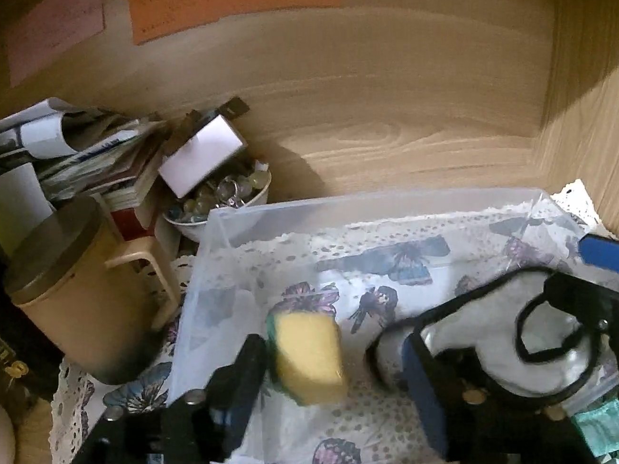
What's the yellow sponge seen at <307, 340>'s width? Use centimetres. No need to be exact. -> About 3 cm.
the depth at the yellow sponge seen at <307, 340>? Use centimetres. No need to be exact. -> About 12 cm.
